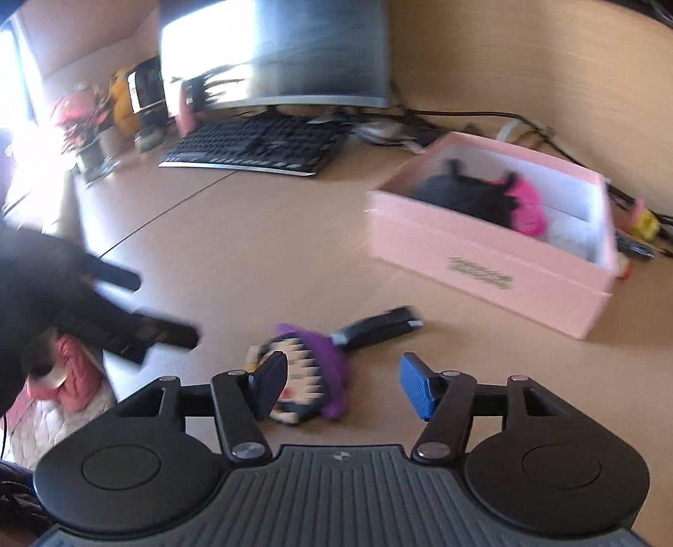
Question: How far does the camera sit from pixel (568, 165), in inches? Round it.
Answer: 10 in

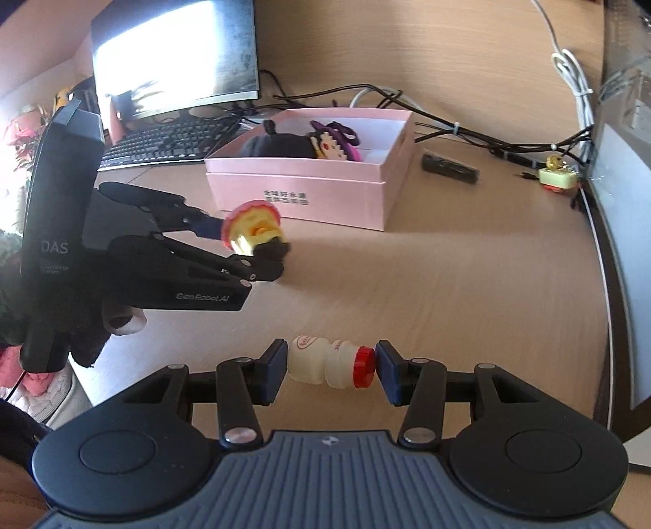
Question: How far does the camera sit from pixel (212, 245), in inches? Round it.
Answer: 11 in

